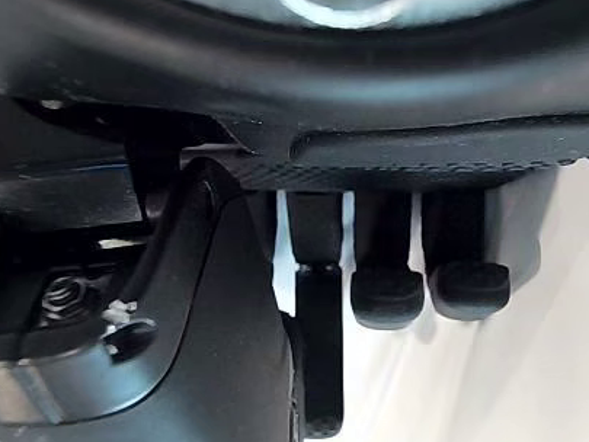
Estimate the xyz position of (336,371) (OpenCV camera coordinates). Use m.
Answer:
(0.013, 0.046, 0.132)

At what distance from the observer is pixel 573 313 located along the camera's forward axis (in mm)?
129

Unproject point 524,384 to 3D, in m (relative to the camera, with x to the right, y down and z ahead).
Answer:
(0.078, 0.056, 0.143)

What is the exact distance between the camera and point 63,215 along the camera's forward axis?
0.210 ft

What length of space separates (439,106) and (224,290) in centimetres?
3.8

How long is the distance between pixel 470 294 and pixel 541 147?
0.054 metres

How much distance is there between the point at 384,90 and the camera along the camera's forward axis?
0.049 meters

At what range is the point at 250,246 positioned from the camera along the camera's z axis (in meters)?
0.072

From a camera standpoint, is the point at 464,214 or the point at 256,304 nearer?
the point at 256,304

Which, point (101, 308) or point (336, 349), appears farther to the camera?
point (336, 349)

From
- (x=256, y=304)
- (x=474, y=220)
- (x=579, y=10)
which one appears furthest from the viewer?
(x=474, y=220)

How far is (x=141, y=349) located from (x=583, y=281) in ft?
0.423

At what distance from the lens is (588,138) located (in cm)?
6.4

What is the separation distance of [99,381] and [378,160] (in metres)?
0.049

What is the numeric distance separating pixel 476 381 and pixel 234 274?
128mm

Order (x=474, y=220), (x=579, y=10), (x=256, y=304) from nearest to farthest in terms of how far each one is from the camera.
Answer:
(x=579, y=10)
(x=256, y=304)
(x=474, y=220)

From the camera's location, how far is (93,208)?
2.48 inches

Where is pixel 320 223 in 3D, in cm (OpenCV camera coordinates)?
(0.8, 0.1, 13.8)

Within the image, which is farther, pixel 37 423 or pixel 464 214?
pixel 464 214

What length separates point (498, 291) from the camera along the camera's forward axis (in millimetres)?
108

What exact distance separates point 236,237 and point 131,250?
0.015 m

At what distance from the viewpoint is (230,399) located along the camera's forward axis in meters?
0.064

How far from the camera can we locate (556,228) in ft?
0.422
